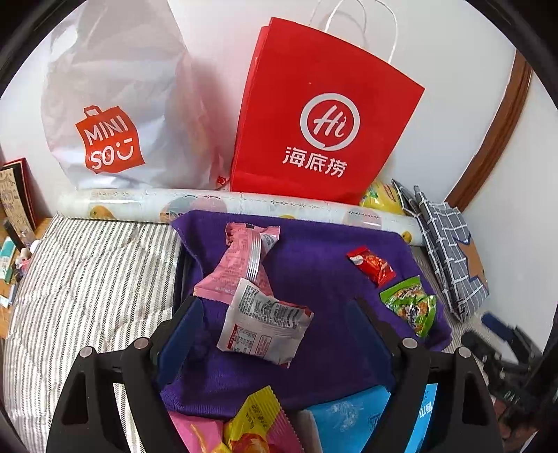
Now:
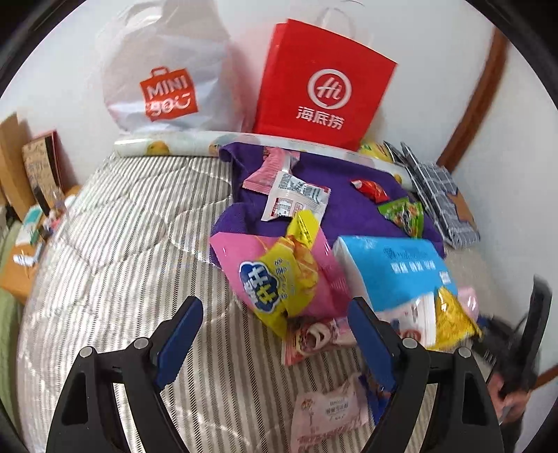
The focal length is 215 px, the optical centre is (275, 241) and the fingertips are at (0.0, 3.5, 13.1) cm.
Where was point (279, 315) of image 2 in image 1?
out of view
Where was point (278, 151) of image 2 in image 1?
[242, 239]
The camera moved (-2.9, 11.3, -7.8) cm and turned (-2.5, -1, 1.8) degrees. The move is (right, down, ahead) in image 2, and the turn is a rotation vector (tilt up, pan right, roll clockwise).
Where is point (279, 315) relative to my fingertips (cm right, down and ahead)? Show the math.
Same point in image 1: out of view, so can't triangulate
Depth by eye ~ 14.4 cm
Right of the camera = (x - centre x) * depth / focal length = (279 - 275) * 14.4 / 215 = 0.3 cm
Down from the camera = (y - centre y) * depth / focal length = (315 - 241) * 14.4 / 215 = 5.0 cm
Offset = (right, down, depth) - fingertips = (0.3, 5.0, 14.4) - (0.0, 3.5, 13.1) = (0.3, 1.5, 1.3) cm
Would closing now pinch that exact spot? no
